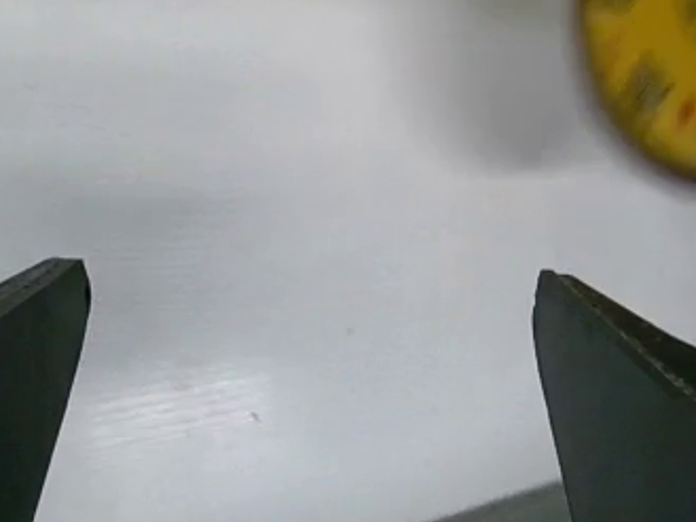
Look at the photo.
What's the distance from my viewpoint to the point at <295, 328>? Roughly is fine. 367 mm
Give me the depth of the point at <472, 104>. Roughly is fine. 405 mm
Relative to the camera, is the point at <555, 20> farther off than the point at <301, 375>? yes
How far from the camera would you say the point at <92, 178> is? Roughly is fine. 300 mm
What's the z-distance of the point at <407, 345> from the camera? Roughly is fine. 407 mm
